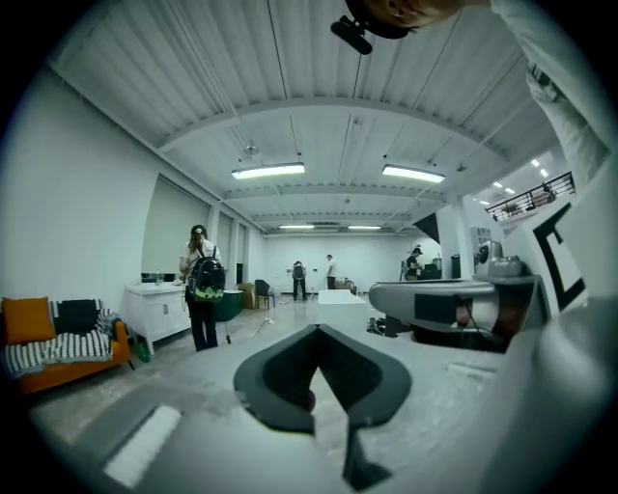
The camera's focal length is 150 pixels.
Camera-to-point at (443, 196) range? Measure in m.
2.74m

What distance is there between the point at (336, 162) and the point at (318, 260)? Measure in m.
3.46m

Calculate the distance from the point at (443, 196) to the point at (281, 168). Measure in m.
3.74m

Say the depth of the point at (318, 226). Measure in m.
4.93m

For the point at (318, 260) and the point at (281, 168), which is farther from the camera?
the point at (318, 260)

What distance separates the point at (433, 233) from the camera? Measure in m.
4.00m

Is the point at (336, 162) less than 1m out from the lens?
no

